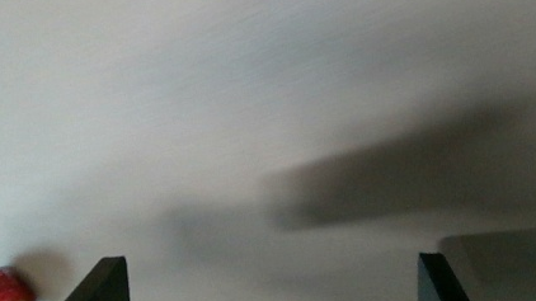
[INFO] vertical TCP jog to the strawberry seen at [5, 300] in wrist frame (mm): 71 down
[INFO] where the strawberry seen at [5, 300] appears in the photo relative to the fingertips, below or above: below
